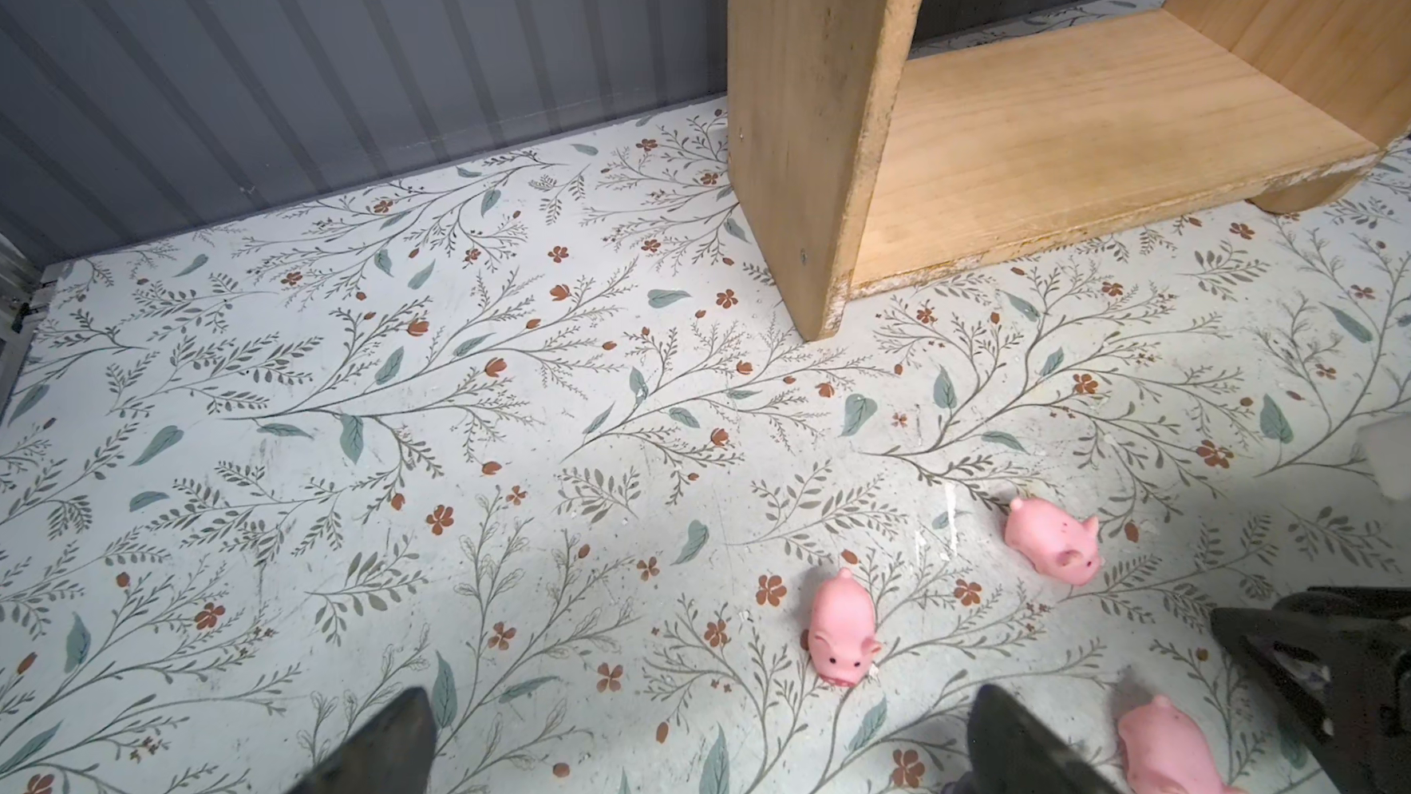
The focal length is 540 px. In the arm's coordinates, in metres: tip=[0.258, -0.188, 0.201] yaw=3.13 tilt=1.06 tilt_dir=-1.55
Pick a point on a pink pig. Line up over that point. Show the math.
Pink pig: pixel (1170, 764)
Where the gripper would land: (717, 771)
Gap right in the image ≈ 0.192 m
Gap up in the image ≈ -0.001 m
Image right, in the arm's axes = (cos(yaw), sin(yaw)) = (cos(3.13), sin(3.13)) = (-1.000, 0.012)
Image up, in the arm's axes = (-sin(yaw), cos(yaw)) = (-0.012, -1.000)
Move = gap right * image right + gap up * image up = 0.192 * (-1.000, 0.012) + (-0.001) * (-0.012, -1.000) = (-0.192, 0.003) m
Goal = tip + move = (0.258, -0.188) + (-0.192, 0.003) = (0.066, -0.185) m
Length of the move = sqrt((-0.192)^2 + 0.003^2) = 0.192 m
Lined up before moving (within 0.02 m)? 0.192 >= 0.02, so no
